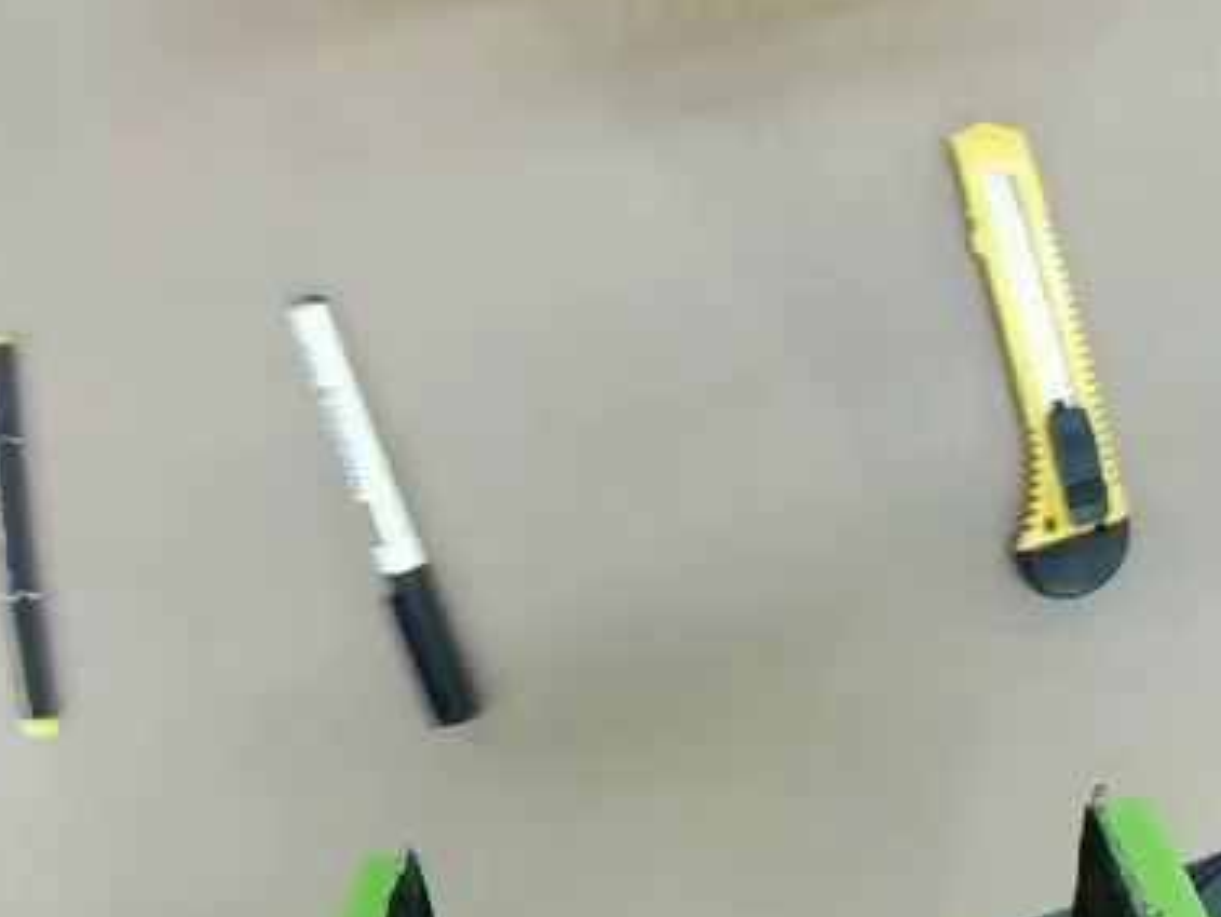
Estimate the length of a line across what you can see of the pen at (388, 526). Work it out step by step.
Actual size ~ 13.6 cm
Endpoints: (305, 300), (459, 720)
Size in the image = sqrt((459 - 305)**2 + (720 - 300)**2) = 447 px
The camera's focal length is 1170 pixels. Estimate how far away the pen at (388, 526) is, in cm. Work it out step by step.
Distance from the camera = focal length * actual size / size in the image = 1170 * 13.6 / 447 = 35.6 cm
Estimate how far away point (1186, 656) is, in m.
0.356
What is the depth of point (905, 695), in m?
0.356
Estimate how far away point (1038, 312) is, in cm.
34.0
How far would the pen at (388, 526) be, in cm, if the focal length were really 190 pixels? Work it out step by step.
Distance from the camera = focal length * actual size / size in the image = 190 * 13.6 / 447 = 5.8 cm
